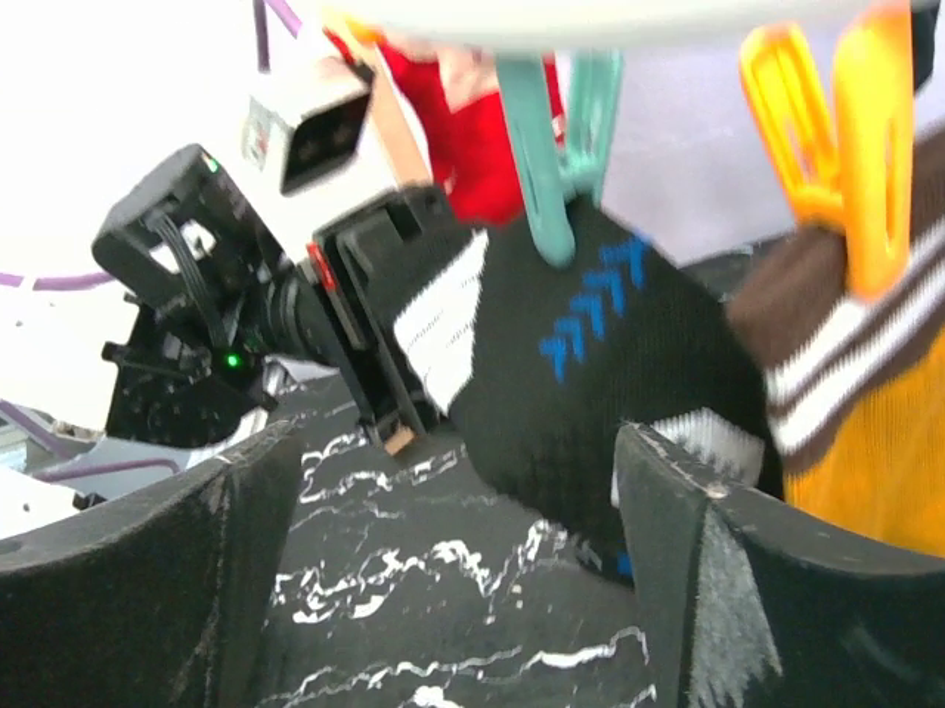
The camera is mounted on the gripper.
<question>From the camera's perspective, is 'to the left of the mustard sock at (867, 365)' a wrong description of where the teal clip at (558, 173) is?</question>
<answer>No</answer>
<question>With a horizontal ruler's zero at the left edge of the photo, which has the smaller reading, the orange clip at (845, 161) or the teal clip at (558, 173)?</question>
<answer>The teal clip</answer>
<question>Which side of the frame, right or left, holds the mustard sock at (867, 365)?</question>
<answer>Right</answer>
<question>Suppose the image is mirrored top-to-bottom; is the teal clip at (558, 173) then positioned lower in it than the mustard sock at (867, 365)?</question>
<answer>Yes</answer>
